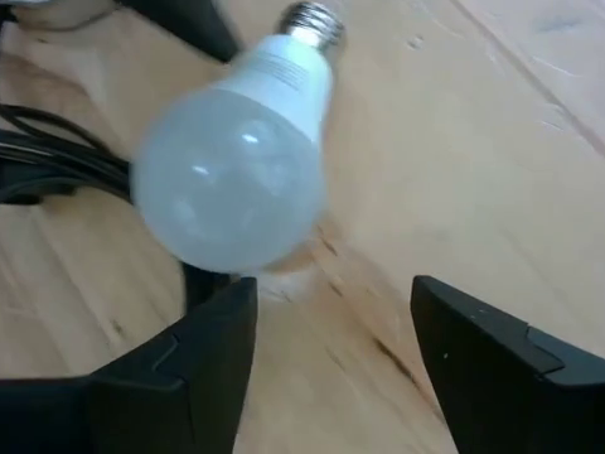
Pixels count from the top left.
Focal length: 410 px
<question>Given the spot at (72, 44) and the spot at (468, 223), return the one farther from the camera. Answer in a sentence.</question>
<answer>Given the spot at (72, 44) and the spot at (468, 223), the farther one from the lens is the spot at (72, 44).</answer>
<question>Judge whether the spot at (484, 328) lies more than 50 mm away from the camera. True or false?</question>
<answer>True.</answer>
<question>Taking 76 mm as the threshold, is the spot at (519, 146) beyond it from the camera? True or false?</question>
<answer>True.</answer>
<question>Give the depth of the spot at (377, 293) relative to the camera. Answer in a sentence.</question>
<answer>The spot at (377, 293) has a depth from the camera of 146 mm.</answer>
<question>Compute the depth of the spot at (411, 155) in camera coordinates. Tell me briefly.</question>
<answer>The spot at (411, 155) sits 148 mm from the camera.</answer>
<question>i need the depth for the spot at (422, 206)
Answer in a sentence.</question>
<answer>The distance between the lens and the spot at (422, 206) is 146 mm.</answer>
